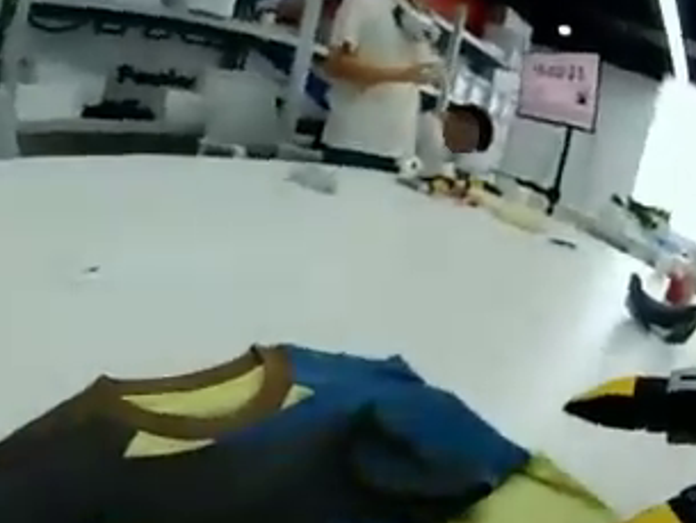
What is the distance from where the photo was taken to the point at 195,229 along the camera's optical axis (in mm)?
589

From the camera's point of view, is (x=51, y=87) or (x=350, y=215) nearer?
(x=350, y=215)

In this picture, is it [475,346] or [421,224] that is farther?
[421,224]

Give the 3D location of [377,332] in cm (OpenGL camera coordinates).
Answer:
(2.8, -6.4, -44.3)

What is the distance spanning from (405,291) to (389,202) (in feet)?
1.830

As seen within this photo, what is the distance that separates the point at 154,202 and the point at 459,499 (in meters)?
0.585

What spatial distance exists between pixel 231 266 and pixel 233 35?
8.840 ft

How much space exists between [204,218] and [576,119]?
1.883 metres

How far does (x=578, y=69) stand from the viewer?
1.935 metres

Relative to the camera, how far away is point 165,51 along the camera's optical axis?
252.7 cm

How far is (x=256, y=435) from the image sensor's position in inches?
10.28

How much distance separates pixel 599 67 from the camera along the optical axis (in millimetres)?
1807

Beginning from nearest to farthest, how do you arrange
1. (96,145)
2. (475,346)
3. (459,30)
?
1. (475,346)
2. (96,145)
3. (459,30)

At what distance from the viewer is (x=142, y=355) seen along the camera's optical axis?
309 mm

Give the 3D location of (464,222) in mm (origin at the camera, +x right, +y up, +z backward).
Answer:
(275, 94, -1115)

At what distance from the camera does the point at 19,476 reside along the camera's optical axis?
17.4cm

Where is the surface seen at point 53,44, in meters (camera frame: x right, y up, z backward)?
(-1.436, 1.199, -1.999)

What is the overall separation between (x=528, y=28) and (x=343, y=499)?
18.285ft

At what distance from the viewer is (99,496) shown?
0.182 meters

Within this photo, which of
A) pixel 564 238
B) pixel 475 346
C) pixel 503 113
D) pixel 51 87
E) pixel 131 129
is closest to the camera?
pixel 475 346

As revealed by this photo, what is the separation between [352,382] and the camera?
341mm

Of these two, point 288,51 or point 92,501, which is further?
point 288,51

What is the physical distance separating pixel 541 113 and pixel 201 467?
237.9 centimetres
